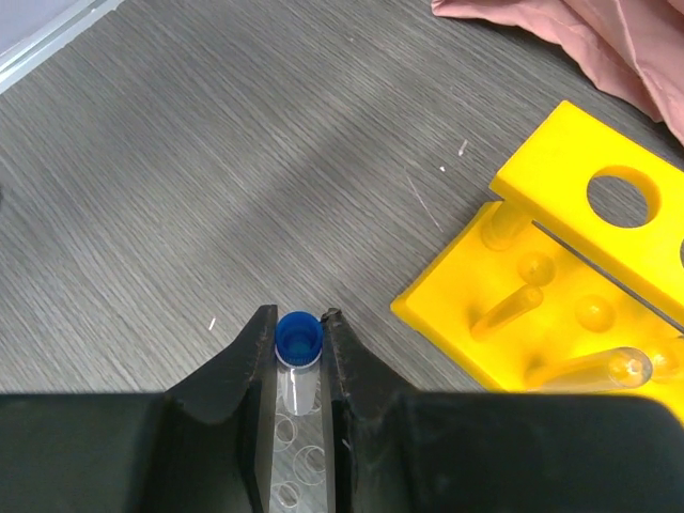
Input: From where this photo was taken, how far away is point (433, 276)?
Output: approximately 8.8 in
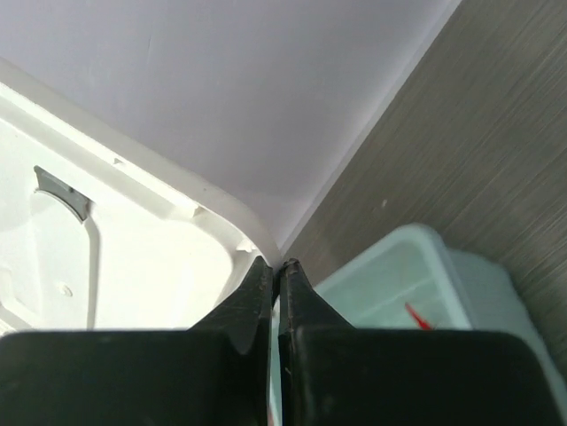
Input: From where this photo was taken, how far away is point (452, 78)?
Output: approximately 18.2 in
